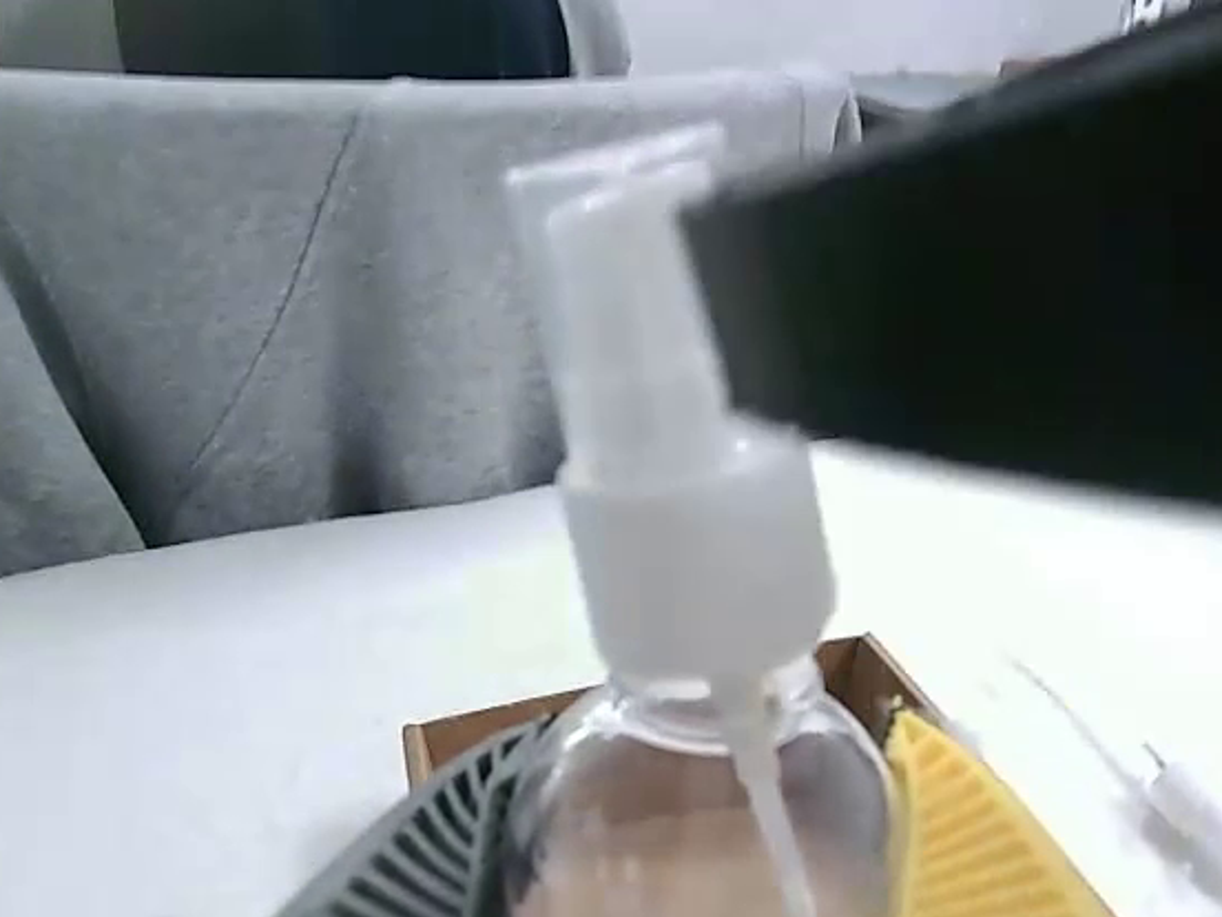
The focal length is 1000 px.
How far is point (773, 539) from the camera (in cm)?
9.0
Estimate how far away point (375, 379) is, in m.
0.467
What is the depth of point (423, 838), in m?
0.094
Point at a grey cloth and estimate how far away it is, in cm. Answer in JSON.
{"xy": [249, 304], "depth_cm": 43.3}
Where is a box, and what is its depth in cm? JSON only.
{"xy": [864, 676], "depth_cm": 32.2}
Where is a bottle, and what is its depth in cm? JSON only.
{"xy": [698, 858], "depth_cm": 9.6}
